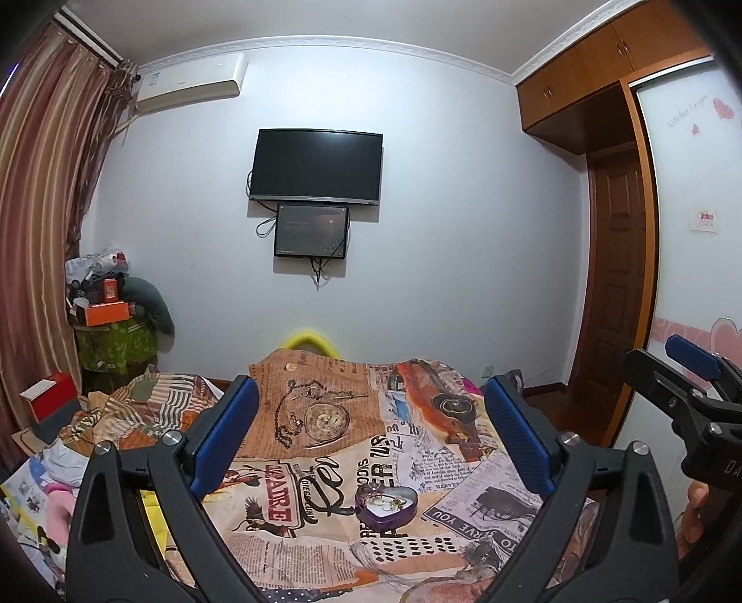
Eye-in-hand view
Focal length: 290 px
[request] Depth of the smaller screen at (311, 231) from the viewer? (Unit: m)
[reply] 1.497 m
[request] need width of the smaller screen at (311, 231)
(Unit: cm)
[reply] 40.0 cm
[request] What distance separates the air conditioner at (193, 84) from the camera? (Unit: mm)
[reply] 1160 mm
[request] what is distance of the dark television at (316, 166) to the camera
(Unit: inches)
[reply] 57.1 in
